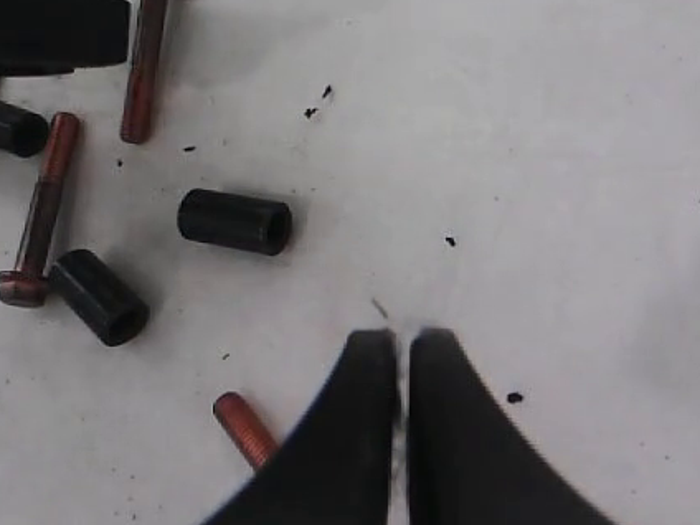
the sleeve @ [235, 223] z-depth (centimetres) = 26.7
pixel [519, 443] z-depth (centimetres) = 9.1
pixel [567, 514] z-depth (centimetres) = 7.8
